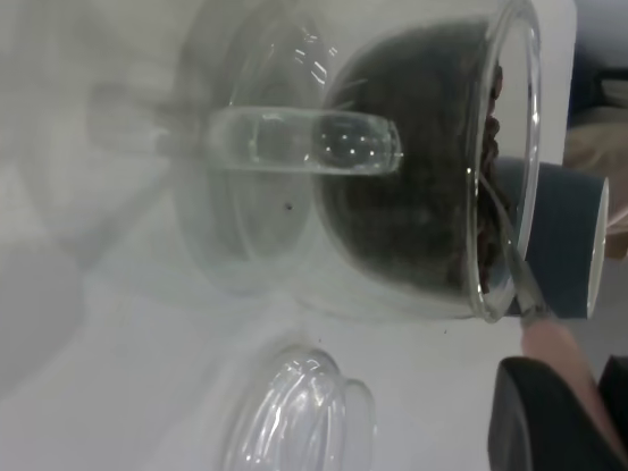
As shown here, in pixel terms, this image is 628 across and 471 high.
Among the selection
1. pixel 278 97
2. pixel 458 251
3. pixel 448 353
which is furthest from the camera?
pixel 448 353

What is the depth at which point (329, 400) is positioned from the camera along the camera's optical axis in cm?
30.3

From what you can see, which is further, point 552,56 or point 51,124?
point 552,56

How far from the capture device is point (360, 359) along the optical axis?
0.33m

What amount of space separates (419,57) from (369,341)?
0.19 metres

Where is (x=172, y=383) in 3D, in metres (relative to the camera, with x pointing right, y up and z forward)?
(-0.041, -0.043, 0.199)

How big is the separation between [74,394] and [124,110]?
6.9cm

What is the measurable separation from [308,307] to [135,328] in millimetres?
103

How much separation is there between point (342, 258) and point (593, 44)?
3.021 ft

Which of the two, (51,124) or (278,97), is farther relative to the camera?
(278,97)

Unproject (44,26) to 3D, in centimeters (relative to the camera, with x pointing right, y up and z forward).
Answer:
(-5.6, 4.4, 14.7)

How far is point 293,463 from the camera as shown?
0.898 ft

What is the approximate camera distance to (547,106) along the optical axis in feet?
2.52

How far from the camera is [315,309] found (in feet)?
0.92

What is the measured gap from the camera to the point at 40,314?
0.15 m

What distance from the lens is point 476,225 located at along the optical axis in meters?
0.17

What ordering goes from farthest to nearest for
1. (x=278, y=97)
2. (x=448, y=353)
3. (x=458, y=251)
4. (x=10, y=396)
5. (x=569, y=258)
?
(x=448, y=353)
(x=569, y=258)
(x=278, y=97)
(x=458, y=251)
(x=10, y=396)

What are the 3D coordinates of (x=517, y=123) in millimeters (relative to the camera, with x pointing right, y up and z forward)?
(66, 37, 230)

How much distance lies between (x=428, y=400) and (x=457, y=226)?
1.006 ft

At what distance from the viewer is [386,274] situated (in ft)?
0.64

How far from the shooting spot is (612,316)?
1641 mm

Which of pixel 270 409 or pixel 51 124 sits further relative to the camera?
pixel 270 409

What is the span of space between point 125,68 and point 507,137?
124 mm
